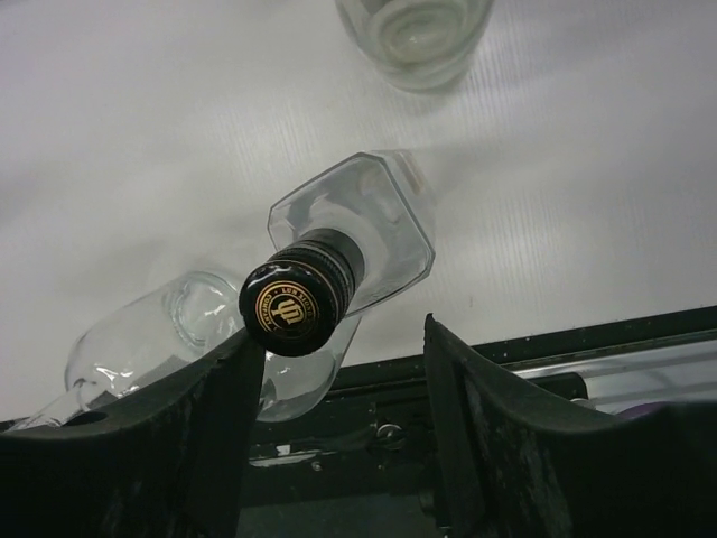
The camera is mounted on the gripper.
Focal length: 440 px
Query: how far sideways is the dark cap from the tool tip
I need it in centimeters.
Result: left 1.2 centimeters
